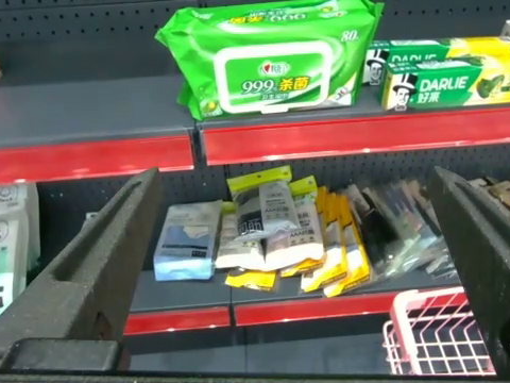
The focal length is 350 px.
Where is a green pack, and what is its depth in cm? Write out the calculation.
Location: (269, 56)
Endpoints: (178, 64), (366, 51)
Span in pixels = sqrt((366 - 178)**2 + (64 - 51)**2) = 188 px
True span ~ 18.3 cm
Distance = focal length * true span / span in pixels = 350 * 18.3 / 188 = 34.1 cm
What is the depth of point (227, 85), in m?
0.345
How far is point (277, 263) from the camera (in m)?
0.674
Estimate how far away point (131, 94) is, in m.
0.440
